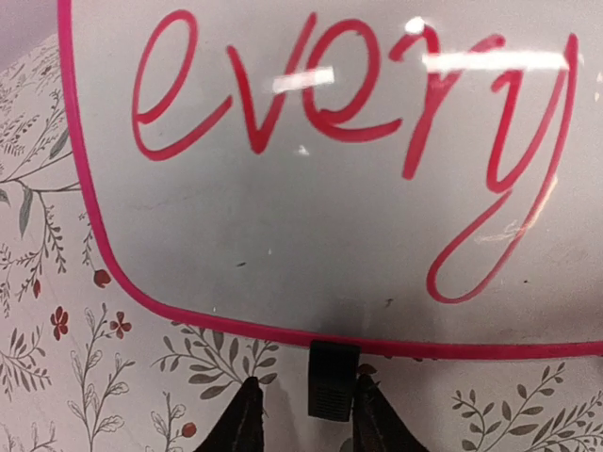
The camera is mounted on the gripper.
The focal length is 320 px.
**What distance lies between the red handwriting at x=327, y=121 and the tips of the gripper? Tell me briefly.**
Close to 7.9 cm.

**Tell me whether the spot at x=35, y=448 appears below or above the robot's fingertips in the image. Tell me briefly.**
In the image, the spot at x=35, y=448 is below the robot's fingertips.

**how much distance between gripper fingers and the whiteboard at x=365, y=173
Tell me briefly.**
About 7.0 cm from the whiteboard.

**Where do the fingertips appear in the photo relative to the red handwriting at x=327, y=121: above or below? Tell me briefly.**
The fingertips appear below the red handwriting at x=327, y=121 in the photo.

